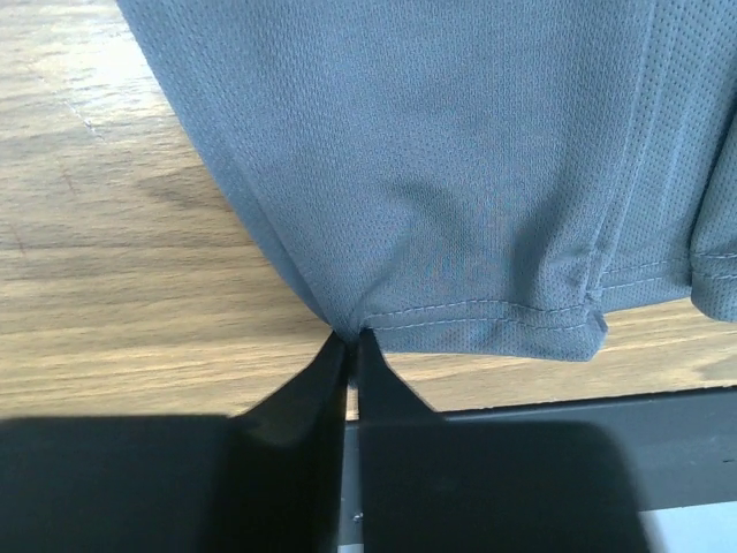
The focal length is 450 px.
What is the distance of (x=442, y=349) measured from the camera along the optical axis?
154mm

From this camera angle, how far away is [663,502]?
0.283 metres

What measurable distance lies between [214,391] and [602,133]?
0.484ft

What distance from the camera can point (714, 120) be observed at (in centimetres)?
11.0

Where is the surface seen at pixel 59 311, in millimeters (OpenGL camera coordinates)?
(-93, -9, -132)

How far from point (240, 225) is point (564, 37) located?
0.088m

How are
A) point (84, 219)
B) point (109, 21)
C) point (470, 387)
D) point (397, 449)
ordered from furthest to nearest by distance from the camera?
point (470, 387) → point (84, 219) → point (109, 21) → point (397, 449)

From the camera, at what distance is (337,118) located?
0.335ft

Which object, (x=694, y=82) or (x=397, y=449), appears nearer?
(x=397, y=449)

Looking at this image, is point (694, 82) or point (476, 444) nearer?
point (476, 444)

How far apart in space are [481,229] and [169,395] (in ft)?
0.409

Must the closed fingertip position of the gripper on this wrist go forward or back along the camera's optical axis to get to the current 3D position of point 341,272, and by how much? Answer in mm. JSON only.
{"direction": "back", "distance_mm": 19}

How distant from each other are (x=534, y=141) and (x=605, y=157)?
0.059 feet

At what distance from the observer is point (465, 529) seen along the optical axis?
29 millimetres

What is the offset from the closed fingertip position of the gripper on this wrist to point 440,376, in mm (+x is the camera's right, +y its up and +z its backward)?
(33, -18, -25)

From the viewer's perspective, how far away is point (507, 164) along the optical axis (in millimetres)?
113

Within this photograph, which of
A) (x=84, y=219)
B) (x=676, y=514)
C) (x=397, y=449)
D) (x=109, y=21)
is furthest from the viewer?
(x=676, y=514)

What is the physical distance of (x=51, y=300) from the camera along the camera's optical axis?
0.129 metres

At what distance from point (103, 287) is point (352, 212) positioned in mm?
76

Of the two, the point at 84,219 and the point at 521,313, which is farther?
the point at 521,313

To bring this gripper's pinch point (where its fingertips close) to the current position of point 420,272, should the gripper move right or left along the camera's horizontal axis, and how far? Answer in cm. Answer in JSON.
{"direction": "right", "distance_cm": 2.1}

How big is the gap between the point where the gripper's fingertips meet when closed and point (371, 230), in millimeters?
42

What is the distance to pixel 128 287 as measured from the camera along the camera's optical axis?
12.9 centimetres

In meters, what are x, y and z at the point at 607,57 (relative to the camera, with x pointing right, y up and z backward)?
(0.050, 0.048, -0.095)

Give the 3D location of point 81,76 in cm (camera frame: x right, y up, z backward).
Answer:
(-6.0, 4.2, -9.2)

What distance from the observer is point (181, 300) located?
135 mm

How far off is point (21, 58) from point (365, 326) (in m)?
0.107
